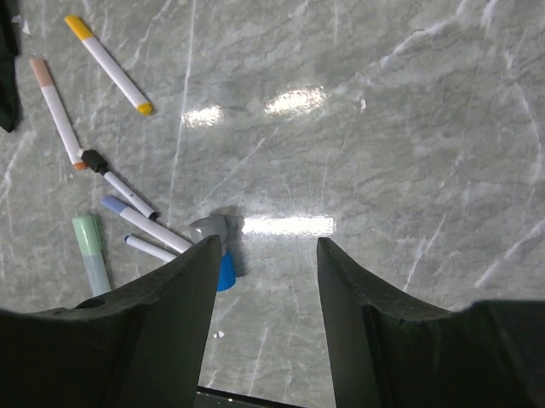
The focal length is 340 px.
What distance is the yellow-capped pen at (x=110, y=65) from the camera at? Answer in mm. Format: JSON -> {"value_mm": 312}
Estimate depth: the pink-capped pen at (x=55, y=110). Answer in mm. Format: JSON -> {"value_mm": 352}
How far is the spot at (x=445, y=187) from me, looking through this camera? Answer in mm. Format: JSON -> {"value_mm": 236}
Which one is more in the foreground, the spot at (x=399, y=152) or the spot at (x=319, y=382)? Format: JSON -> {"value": "spot at (x=399, y=152)"}
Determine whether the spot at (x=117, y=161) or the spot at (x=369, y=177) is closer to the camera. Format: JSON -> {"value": "spot at (x=369, y=177)"}
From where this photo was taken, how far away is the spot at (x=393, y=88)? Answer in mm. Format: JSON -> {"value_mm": 234}
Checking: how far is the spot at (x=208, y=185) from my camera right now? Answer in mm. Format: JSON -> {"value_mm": 312}
